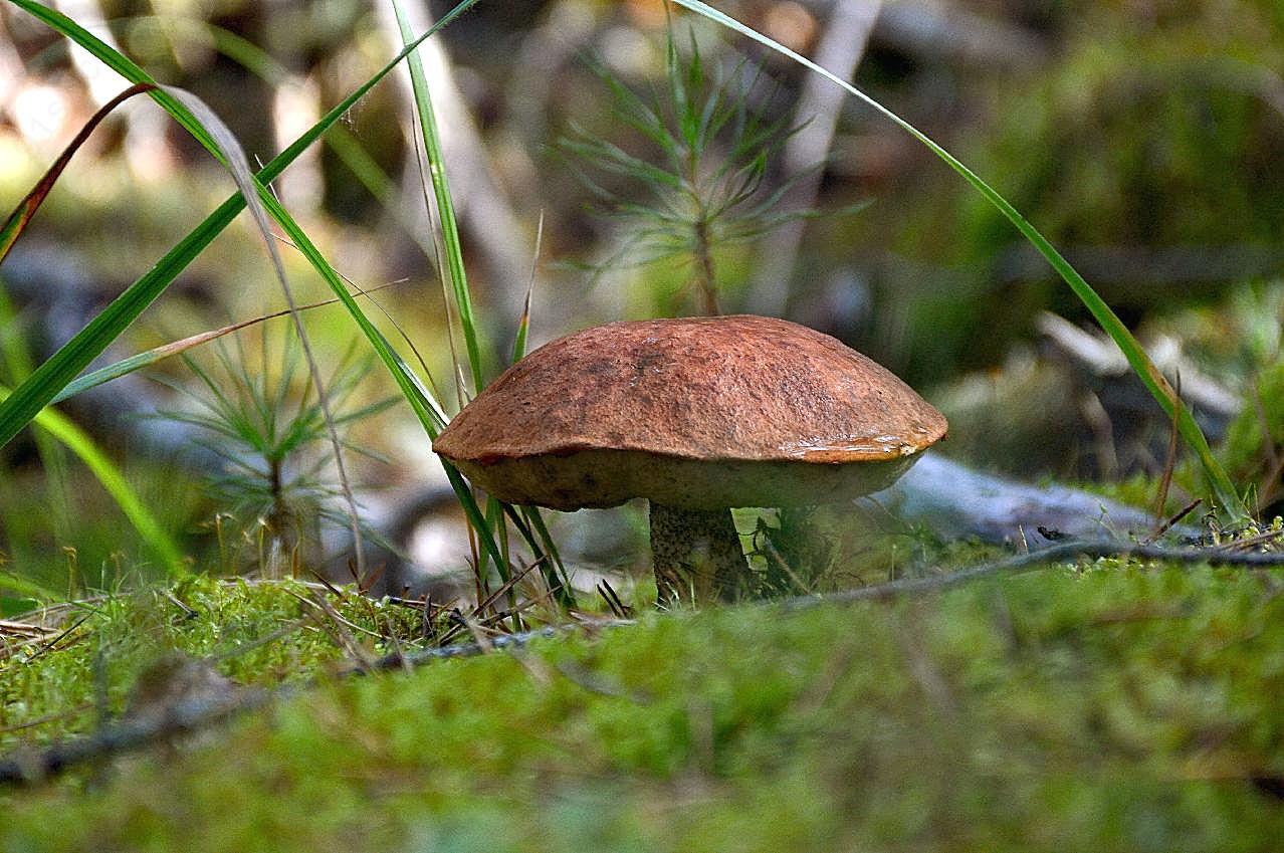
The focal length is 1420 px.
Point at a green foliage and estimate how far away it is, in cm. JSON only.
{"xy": [684, 169], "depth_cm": 39.8}
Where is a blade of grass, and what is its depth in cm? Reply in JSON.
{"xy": [176, 349], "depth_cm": 30.1}
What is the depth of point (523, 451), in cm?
27.4
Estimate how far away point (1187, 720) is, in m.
0.20
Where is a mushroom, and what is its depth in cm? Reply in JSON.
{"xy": [691, 430], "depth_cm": 27.2}
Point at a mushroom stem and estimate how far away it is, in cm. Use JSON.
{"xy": [696, 556], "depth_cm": 31.2}
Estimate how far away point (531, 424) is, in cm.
27.9
